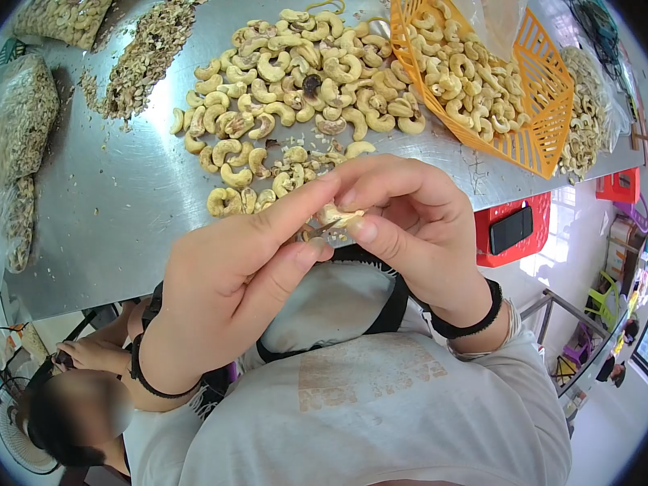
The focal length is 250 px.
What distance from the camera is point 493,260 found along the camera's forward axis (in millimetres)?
507

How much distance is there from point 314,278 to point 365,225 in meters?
0.215

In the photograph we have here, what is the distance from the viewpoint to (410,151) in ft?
0.682

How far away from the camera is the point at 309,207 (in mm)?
105

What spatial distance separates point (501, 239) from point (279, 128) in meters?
0.541

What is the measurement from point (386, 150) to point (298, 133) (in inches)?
3.07

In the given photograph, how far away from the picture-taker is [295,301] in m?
0.288

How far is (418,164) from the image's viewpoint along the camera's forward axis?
107 millimetres

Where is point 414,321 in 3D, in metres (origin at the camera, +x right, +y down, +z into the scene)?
(0.115, 0.098, 0.288)

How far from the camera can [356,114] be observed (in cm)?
18.6

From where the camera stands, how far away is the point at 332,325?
26.0 cm

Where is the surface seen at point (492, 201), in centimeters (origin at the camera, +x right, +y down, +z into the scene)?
(19.0, -4.6, 23.2)

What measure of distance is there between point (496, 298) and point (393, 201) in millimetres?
140

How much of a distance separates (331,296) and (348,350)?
8.9cm

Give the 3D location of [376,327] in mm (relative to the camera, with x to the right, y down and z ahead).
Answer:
(59, 93, 261)

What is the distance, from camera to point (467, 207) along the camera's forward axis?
0.118 metres

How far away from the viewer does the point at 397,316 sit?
28.2cm
